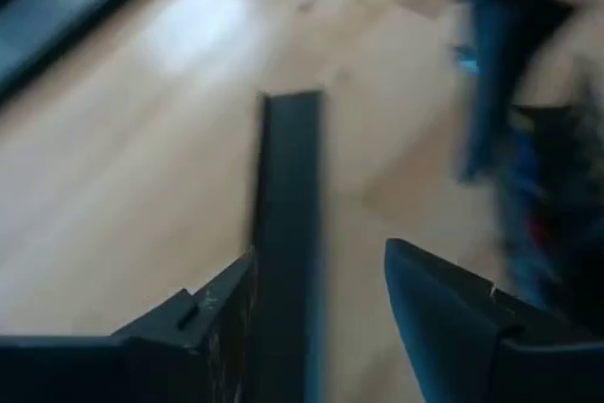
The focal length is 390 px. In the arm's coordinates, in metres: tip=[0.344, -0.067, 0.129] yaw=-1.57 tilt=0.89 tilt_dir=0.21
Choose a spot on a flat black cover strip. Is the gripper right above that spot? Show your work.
Flat black cover strip: at (286, 211)
Spot straight below the gripper: (363, 335)
Gap right in the image: about -0.045 m
Gap up in the image: about 0.084 m
Image right, in the arm's axes = (cos(yaw), sin(yaw)) = (cos(-1.57), sin(-1.57)) = (0.001, -1.000)
Image up, in the arm's axes = (-sin(yaw), cos(yaw)) = (1.000, 0.001)
Move = gap right * image right + gap up * image up = -0.045 * (0.001, -1.000) + 0.084 * (1.000, 0.001) = (0.084, 0.045) m
Goal = tip + move = (0.344, -0.067) + (0.084, 0.045) = (0.428, -0.022) m
Distance to move = sqrt(0.084^2 + 0.045^2) = 0.095 m
Lined up (within 0.02 m)? 0.095 >= 0.02, so no
